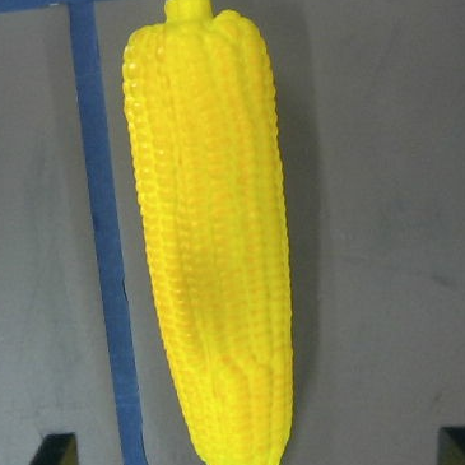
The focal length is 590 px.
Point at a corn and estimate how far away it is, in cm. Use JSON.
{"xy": [198, 75], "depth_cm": 17.8}
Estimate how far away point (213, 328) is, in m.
0.187
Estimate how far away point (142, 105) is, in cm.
18.4
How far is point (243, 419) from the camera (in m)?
0.195
